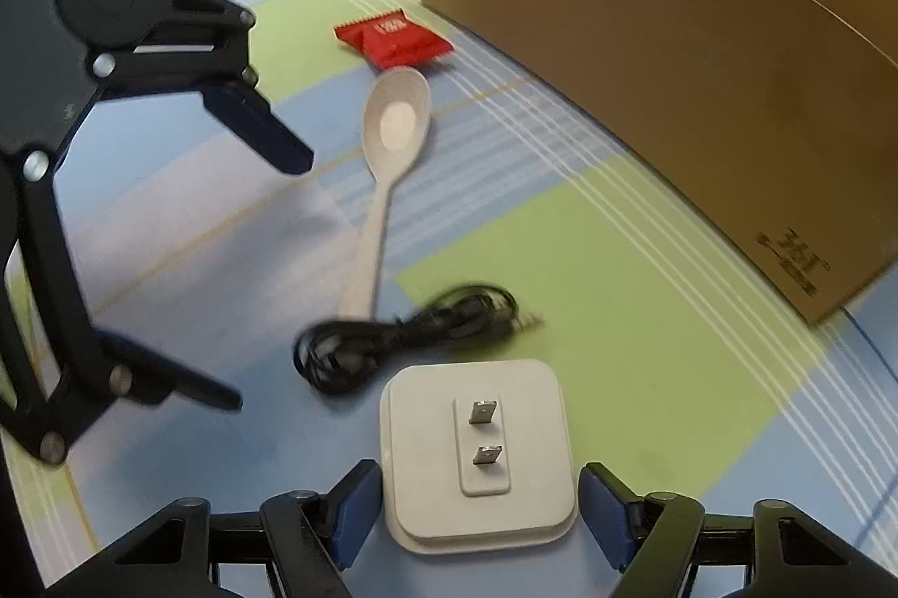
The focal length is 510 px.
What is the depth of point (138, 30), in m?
0.098
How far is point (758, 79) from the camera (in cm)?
15.0
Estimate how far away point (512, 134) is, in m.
0.243
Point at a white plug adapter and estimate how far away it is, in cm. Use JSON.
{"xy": [476, 455], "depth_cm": 13.5}
